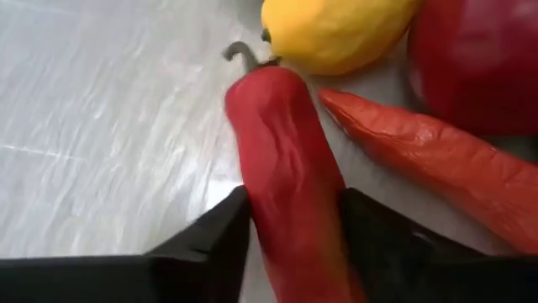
**Question:** Determine which of the yellow lemon and the red pepper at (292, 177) is farther from the gripper's fingertips and name it.
**Answer:** The yellow lemon.

**Question:** Is the carrot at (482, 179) inside the sphere of radius 0.037 m centered on the gripper fingertips? True or false?
**Answer:** False.

